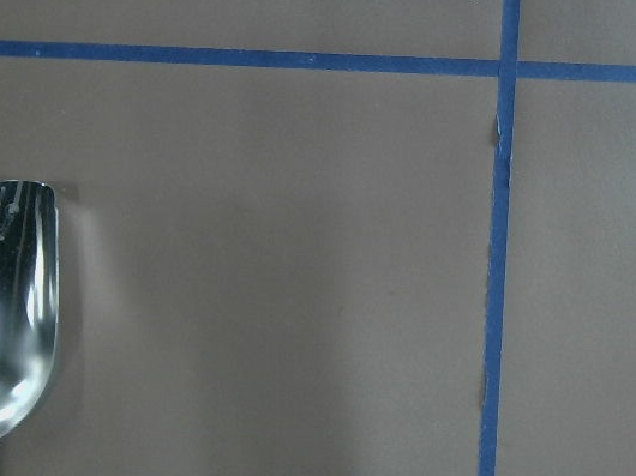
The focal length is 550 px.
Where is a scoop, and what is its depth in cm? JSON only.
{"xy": [12, 212], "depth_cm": 33.2}
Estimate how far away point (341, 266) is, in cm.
33.8
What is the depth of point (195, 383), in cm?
34.1
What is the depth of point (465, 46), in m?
0.335
